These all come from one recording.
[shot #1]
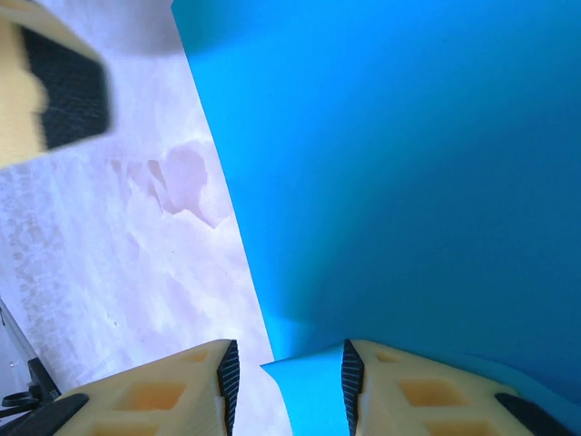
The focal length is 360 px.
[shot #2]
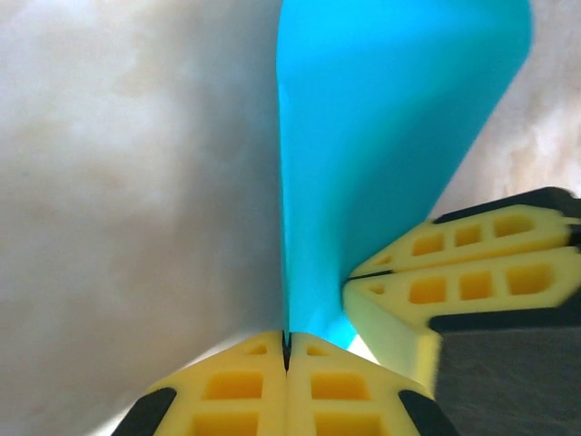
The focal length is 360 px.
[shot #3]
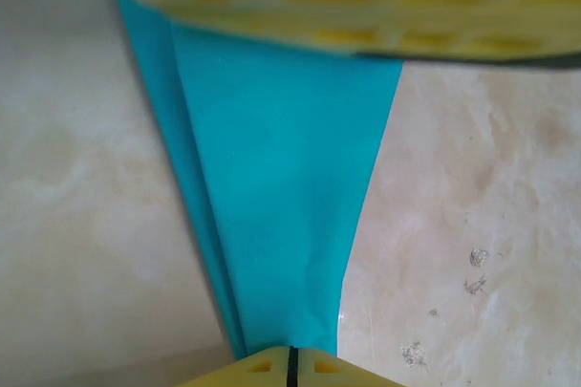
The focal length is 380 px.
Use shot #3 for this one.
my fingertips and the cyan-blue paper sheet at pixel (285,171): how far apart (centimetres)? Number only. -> 5.0
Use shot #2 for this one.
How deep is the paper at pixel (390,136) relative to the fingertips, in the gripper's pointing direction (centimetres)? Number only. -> 5.3
